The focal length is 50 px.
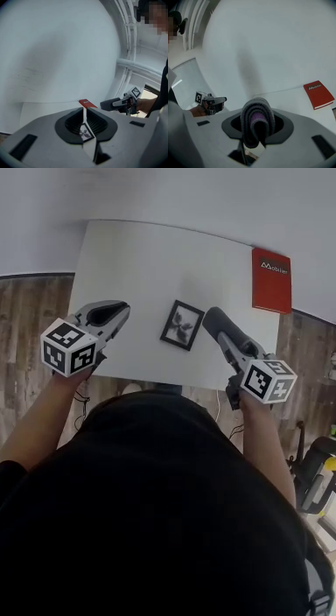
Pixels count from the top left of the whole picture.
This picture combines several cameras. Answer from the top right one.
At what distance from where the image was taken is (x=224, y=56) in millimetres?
659

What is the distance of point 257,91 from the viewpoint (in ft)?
2.245

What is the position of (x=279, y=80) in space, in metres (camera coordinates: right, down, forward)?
(0.276, -0.037, 0.447)

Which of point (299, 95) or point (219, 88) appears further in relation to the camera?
point (219, 88)

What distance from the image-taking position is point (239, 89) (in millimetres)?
874

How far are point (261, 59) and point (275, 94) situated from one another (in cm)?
40.2

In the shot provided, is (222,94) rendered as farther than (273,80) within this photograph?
Yes

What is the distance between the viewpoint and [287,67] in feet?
1.137

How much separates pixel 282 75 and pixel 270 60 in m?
0.176

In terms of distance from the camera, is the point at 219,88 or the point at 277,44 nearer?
the point at 277,44

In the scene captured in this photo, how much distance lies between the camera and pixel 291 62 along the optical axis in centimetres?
31.2

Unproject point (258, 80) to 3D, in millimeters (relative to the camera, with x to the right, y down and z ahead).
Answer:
(76, -45, 582)

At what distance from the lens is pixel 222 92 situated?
3.851 ft

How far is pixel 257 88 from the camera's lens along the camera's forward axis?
0.655m

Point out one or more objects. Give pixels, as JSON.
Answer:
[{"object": "rolled grey cloth", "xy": [257, 118]}]

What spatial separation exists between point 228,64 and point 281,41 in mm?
709

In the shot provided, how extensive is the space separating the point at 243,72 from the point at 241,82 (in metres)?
0.192

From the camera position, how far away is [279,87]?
0.489 metres
